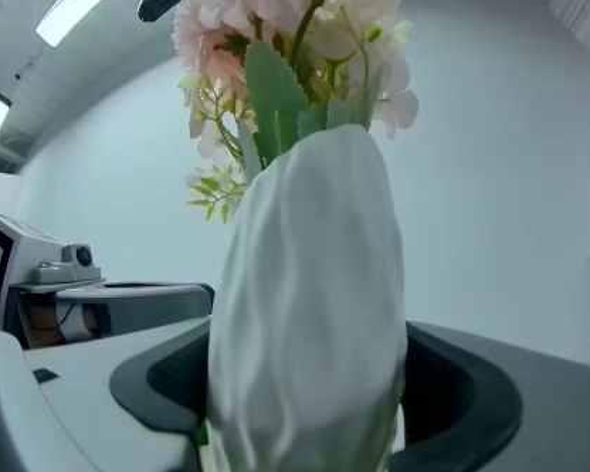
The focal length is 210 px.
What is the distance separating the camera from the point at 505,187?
383 mm

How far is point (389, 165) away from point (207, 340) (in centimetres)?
52.1

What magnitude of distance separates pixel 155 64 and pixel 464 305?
1.621m

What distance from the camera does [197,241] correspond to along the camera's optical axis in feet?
1.853

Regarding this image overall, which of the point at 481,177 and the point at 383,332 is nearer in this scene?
the point at 383,332

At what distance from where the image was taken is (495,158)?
39.8cm

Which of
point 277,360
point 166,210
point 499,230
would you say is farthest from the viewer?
point 166,210

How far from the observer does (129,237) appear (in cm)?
65.6

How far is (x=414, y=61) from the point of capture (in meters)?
0.497

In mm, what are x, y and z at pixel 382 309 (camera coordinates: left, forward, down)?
(-27, 62, 23)

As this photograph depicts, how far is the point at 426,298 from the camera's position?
40.7 cm

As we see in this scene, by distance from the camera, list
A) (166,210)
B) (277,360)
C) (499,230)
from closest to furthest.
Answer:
(277,360) → (499,230) → (166,210)

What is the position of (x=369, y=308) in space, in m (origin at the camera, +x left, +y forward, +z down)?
(-0.022, 0.061, 0.022)

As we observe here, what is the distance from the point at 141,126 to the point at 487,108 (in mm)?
1264

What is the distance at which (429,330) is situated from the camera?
65 mm

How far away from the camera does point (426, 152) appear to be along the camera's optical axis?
45.1 cm

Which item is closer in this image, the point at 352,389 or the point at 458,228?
the point at 352,389

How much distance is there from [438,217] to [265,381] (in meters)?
0.505

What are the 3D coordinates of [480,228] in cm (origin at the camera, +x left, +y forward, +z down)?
(-42.6, 39.3, -1.0)

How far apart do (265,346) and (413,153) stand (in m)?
0.554

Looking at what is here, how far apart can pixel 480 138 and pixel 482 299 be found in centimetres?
41.8

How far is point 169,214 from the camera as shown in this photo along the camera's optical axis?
61.1 cm

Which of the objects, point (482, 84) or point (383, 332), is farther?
point (482, 84)
